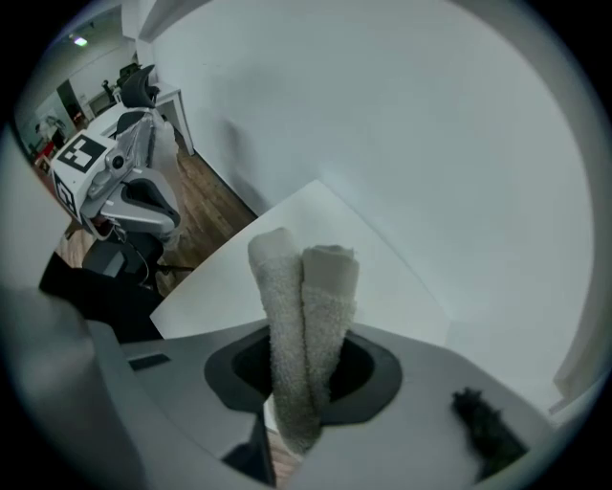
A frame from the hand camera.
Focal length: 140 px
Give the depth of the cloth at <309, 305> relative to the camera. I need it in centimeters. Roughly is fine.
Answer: About 7 centimeters
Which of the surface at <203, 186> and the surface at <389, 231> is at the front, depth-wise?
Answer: The surface at <389, 231>
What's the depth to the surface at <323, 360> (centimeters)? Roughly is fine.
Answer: About 6 centimeters
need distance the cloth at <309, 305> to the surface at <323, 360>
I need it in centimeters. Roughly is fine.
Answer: About 3 centimeters
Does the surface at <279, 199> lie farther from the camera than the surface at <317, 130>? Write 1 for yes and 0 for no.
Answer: 1
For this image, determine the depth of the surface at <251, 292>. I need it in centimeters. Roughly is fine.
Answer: About 30 centimeters
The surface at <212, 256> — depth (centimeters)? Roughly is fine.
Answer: About 30 centimeters
